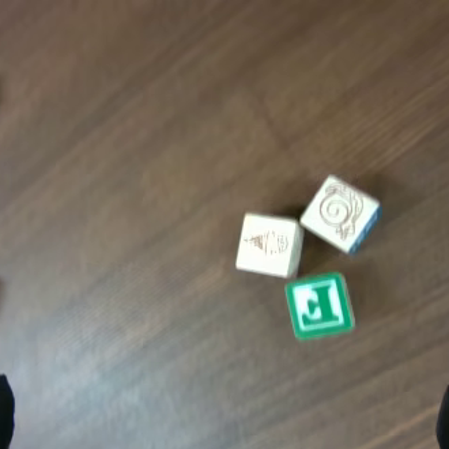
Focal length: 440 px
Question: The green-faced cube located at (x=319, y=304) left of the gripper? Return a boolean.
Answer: false

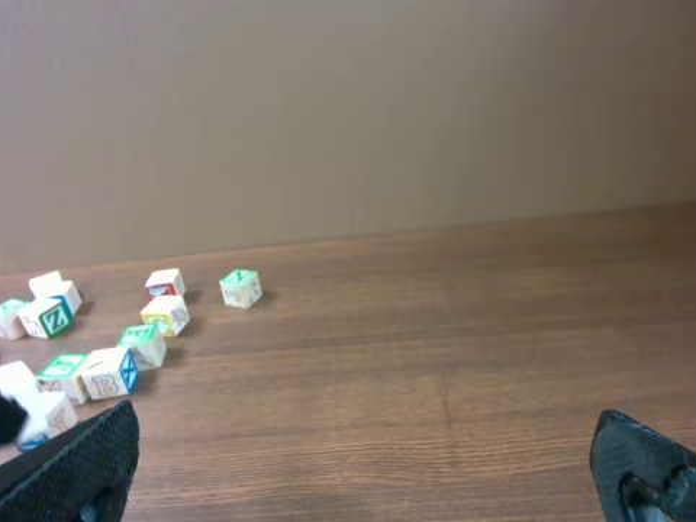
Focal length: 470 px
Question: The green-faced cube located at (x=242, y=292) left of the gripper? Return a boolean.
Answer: true

